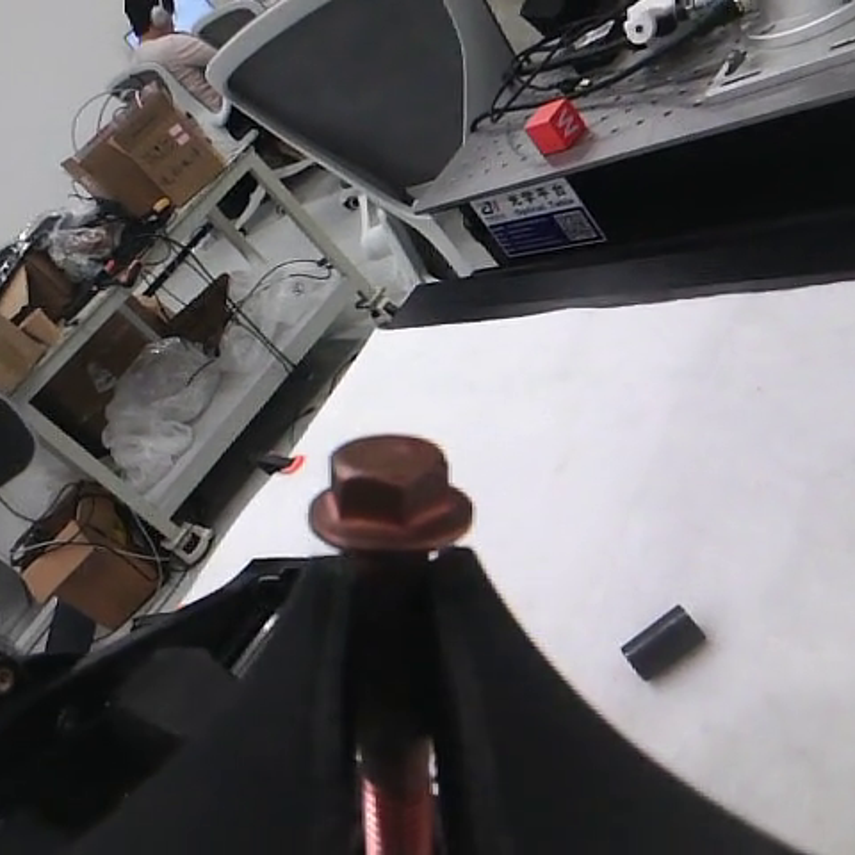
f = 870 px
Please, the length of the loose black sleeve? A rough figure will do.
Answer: Around 4 cm, longest side.
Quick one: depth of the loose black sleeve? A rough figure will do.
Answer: The loose black sleeve sits about 39 cm away.
